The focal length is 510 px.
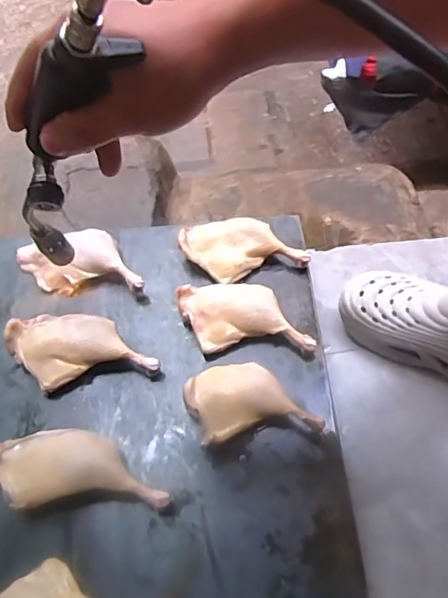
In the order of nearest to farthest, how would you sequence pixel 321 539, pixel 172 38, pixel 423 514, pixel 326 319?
pixel 172 38 < pixel 321 539 < pixel 423 514 < pixel 326 319

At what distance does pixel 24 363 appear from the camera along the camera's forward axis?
617mm

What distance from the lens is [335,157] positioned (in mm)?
1697

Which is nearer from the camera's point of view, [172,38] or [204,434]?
[172,38]

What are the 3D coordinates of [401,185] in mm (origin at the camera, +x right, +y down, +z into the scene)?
(362, -229, 1041)

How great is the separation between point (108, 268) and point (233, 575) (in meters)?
0.407

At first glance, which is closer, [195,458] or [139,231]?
[195,458]

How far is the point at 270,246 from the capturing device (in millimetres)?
688

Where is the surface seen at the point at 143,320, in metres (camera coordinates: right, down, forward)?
(-0.102, 0.029, 0.673)

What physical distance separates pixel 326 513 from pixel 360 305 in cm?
26.9

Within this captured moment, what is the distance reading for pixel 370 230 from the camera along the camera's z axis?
977 millimetres

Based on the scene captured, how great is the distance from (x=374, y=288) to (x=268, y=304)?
150mm

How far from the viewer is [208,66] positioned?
0.296 m

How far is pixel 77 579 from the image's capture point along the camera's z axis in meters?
0.484

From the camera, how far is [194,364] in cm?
62.1

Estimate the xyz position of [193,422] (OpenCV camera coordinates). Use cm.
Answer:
(-3.3, 14.0, 57.1)

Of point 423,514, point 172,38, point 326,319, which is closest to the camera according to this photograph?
point 172,38

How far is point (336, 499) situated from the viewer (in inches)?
20.31

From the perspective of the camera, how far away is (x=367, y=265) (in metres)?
0.768

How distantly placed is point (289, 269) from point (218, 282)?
0.100m

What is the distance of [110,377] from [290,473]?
24.5cm

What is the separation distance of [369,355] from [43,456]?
16.40 inches
